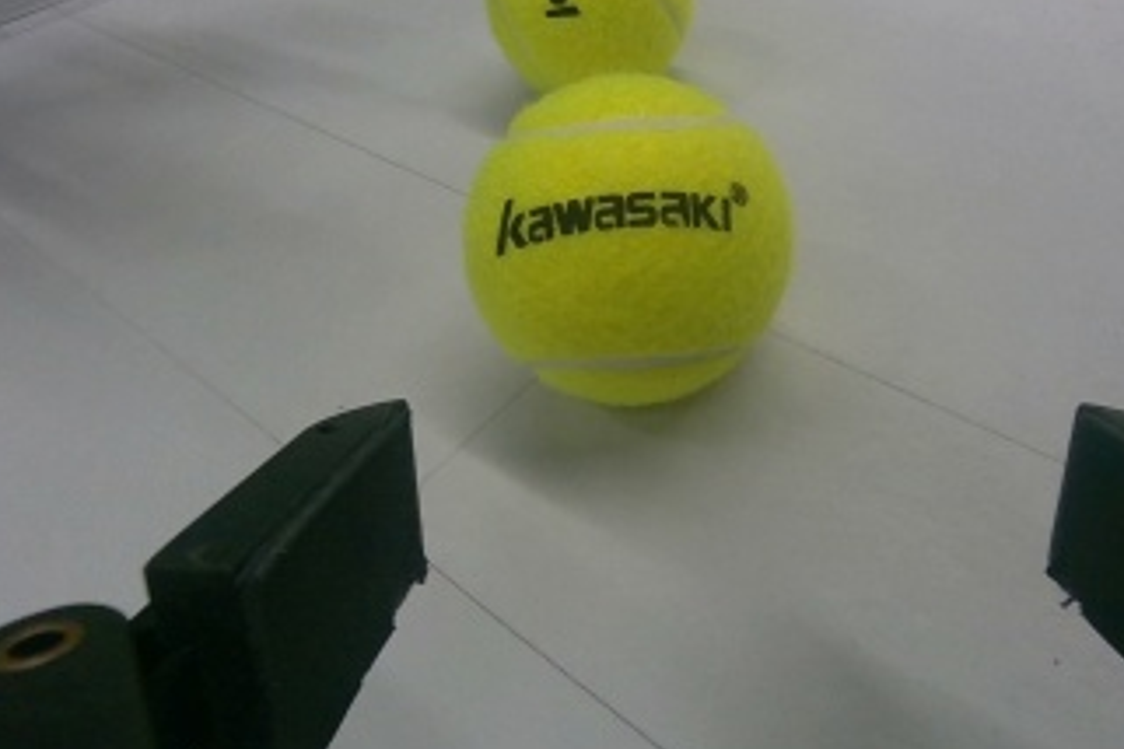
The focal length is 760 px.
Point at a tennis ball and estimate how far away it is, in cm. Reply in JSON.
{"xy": [625, 215], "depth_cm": 12.9}
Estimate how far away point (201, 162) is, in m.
0.261
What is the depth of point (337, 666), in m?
0.073
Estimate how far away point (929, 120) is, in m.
0.241
